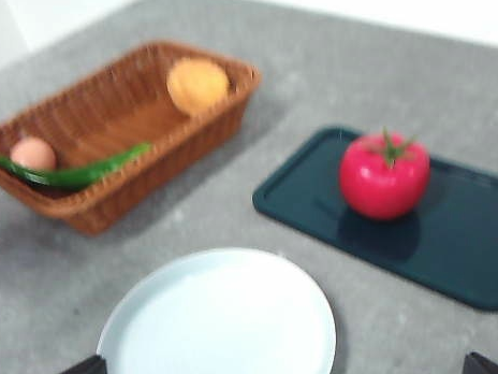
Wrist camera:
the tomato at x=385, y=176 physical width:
79 mm
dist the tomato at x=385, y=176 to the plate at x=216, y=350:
206 mm
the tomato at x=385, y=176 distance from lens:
420 mm
